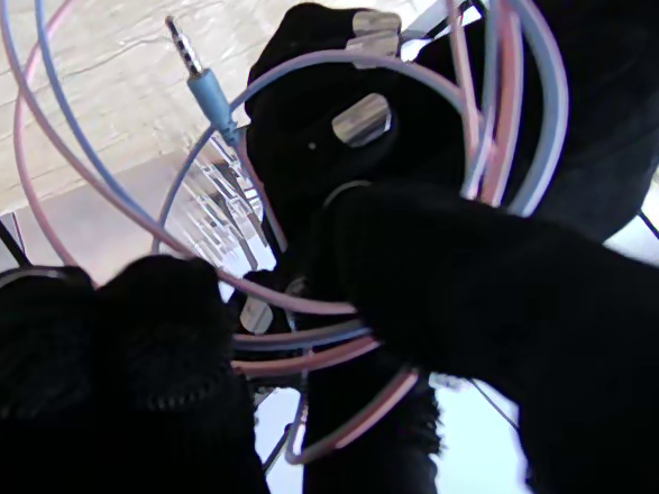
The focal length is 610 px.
Q1. depth check: the surface at (382, 454) vs the surface at (273, 84), which is farther
Reply in plain English.
A1. Of the surface at (382, 454) and the surface at (273, 84), the one with the larger depth is the surface at (273, 84).

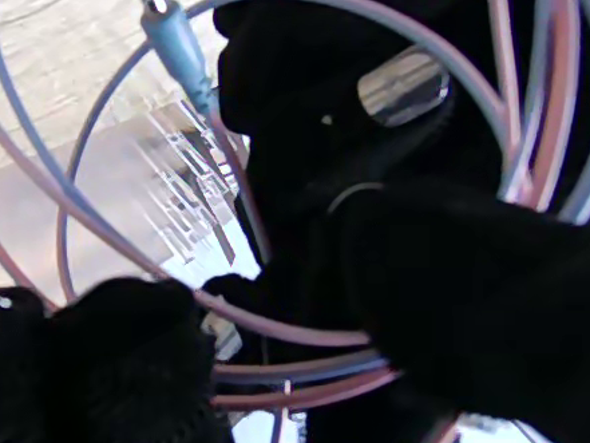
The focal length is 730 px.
Q2. depth check: the surface at (178, 396) vs the surface at (122, 137), which is farther
Reply in plain English.
A2. Of the surface at (178, 396) and the surface at (122, 137), the one with the larger depth is the surface at (122, 137).

